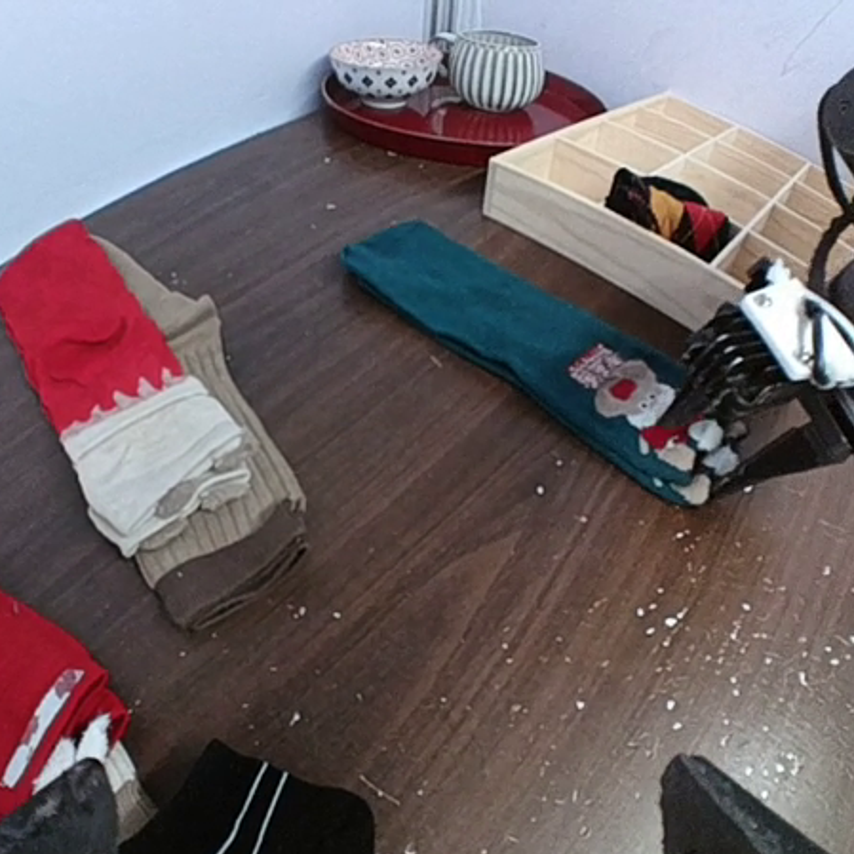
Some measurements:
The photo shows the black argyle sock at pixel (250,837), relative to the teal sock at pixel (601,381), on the left.
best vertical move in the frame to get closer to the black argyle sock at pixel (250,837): down
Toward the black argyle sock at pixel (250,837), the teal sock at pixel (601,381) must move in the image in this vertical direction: down.
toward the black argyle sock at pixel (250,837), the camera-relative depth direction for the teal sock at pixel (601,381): closer
